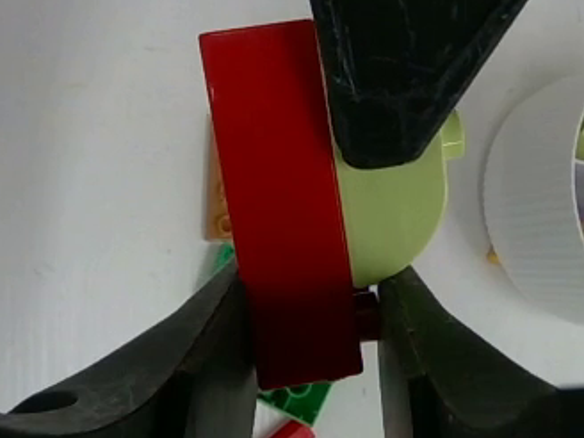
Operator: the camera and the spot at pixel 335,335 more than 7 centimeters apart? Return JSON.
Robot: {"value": true}
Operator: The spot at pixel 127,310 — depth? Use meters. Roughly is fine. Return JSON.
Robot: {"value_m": 0.34}
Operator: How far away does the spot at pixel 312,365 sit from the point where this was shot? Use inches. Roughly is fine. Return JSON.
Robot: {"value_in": 5}
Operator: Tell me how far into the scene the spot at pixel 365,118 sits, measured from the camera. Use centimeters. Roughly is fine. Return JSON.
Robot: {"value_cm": 11}
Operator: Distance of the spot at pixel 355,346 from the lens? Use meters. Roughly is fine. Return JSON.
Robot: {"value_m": 0.13}
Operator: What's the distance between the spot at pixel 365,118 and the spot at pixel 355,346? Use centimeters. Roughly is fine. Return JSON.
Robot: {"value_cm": 4}
